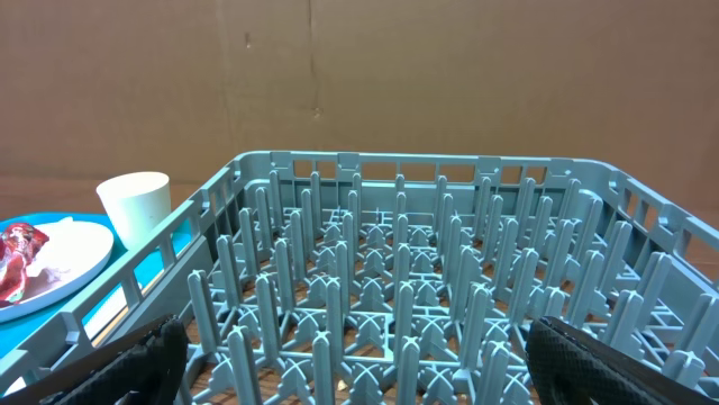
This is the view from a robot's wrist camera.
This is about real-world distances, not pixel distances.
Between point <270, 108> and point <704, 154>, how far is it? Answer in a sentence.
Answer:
distance from point <704, 154> to point <270, 108> is roughly 67.9 cm
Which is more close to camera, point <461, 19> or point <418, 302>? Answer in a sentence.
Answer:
Between point <418, 302> and point <461, 19>, the nearer to the camera turns out to be point <418, 302>.
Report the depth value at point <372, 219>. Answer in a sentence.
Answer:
Relative to the camera, point <372, 219> sits at a depth of 52.9 cm.
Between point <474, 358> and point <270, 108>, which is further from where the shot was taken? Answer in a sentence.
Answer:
Out of point <270, 108> and point <474, 358>, the one further from the camera is point <270, 108>.
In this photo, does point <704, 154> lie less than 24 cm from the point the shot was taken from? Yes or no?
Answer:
no
